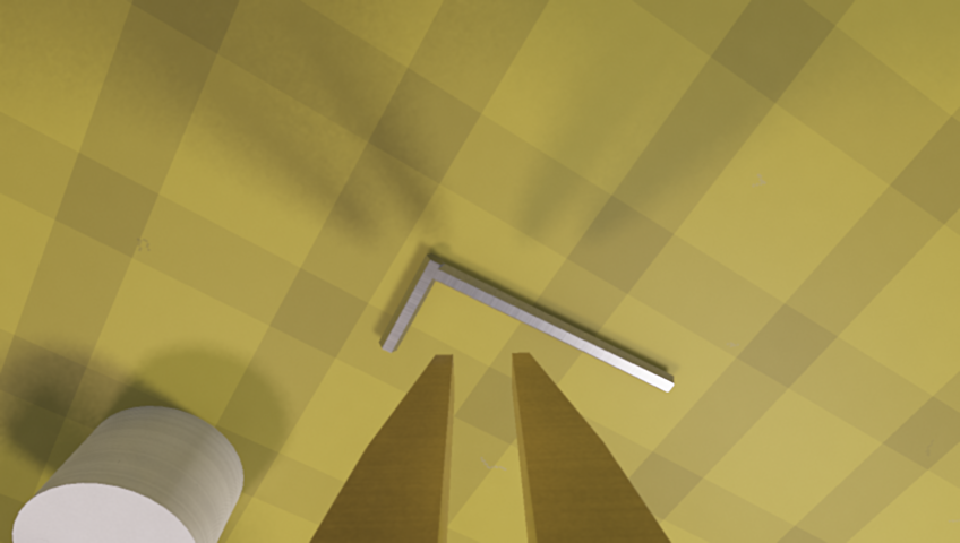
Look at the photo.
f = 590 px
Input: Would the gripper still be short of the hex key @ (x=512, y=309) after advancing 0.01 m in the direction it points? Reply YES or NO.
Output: YES
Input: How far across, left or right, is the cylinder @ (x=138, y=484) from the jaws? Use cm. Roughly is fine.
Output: 8 cm left
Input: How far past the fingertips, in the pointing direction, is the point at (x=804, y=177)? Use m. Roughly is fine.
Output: About 0.03 m
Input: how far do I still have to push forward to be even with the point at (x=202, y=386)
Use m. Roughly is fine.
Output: About 0.03 m
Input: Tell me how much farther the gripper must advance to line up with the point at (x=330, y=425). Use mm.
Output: About 34 mm
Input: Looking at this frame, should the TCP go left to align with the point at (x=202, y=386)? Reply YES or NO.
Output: YES
